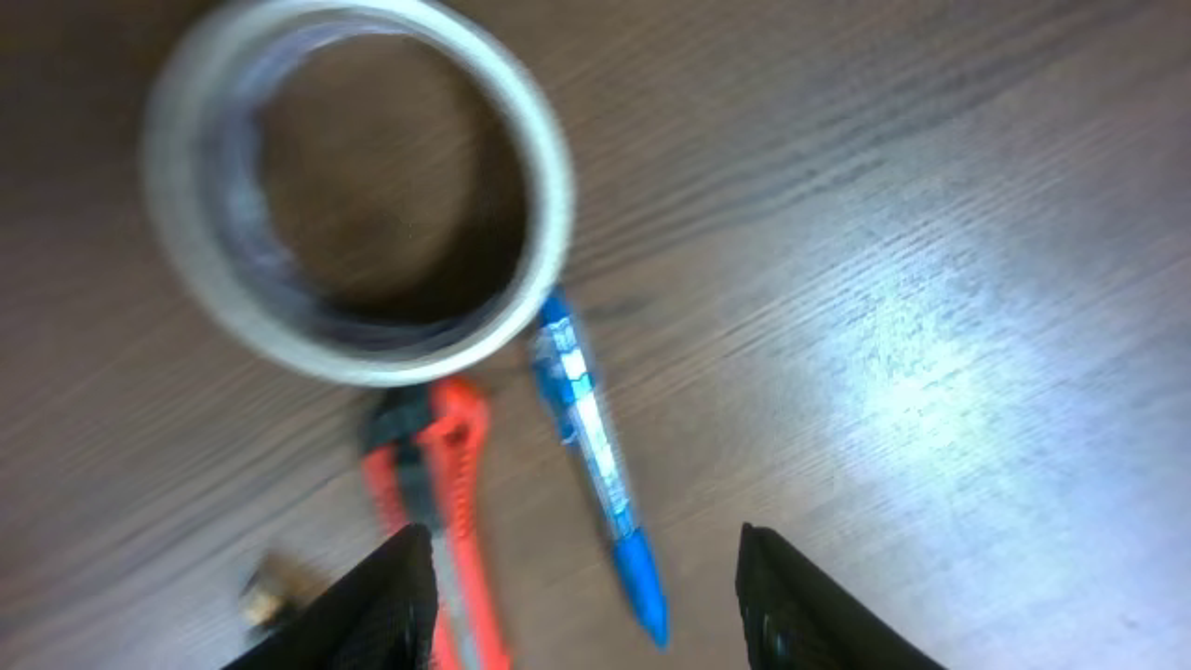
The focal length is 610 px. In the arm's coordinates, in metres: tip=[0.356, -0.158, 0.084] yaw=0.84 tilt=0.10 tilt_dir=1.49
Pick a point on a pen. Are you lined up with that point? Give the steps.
Pen: pixel (564, 373)
Going straight down, the gripper lands at: (567, 346)
Offset right in the picture ≈ -0.002 m
Offset up in the picture ≈ -0.008 m
Picture right, in the arm's axes = (cos(yaw), sin(yaw)) = (cos(0.84), sin(0.84)) = (0.667, 0.745)
Picture up, in the arm's axes = (-sin(yaw), cos(yaw)) = (-0.745, 0.667)
Move = offset right × picture right + offset up × picture up = -0.002 × (0.667, 0.745) + (-0.008) × (-0.745, 0.667) = (0.005, -0.007) m
Goal = tip + move = (0.356, -0.158) + (0.005, -0.007) = (0.361, -0.165) m
Distance to move = √(0.005² + (-0.007)²) = 0.009 m
Lined up (within 0.02 m)? 0.009 < 0.02, so yes
